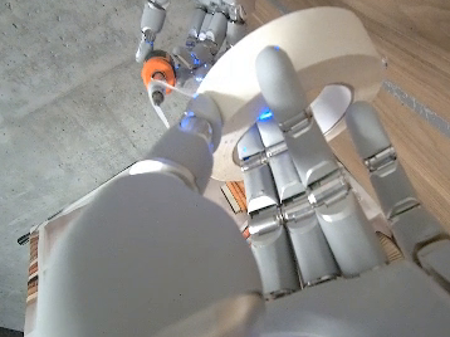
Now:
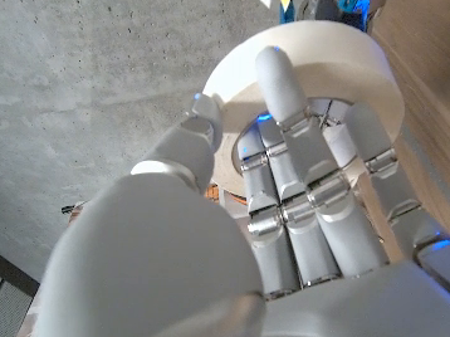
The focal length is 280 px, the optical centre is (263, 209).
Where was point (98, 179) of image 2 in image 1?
[44, 200]
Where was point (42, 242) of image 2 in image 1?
[10, 289]
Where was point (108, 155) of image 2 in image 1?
[45, 171]
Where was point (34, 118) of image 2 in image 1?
out of view
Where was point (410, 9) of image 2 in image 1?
out of view
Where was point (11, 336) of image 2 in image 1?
out of view
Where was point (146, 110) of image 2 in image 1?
[66, 108]
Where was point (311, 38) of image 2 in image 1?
moved
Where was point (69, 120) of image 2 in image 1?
out of view
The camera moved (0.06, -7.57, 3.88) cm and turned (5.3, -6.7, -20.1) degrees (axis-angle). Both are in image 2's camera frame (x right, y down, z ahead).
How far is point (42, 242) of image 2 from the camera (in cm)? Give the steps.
Same point in image 1: (10, 289)
Lens distortion: small, but non-square pixels can throw off triangulation
Depth ~ 128.0 cm
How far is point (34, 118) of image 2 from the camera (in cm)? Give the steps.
Same point in image 1: out of view, so can't triangulate
Depth ~ 87.1 cm
